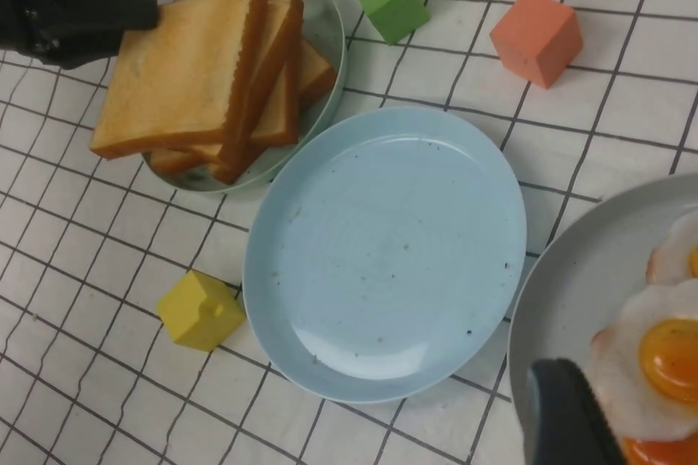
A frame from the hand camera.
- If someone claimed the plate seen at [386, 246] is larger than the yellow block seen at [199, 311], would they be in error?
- No.
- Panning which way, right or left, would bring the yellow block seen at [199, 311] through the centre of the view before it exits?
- Left.
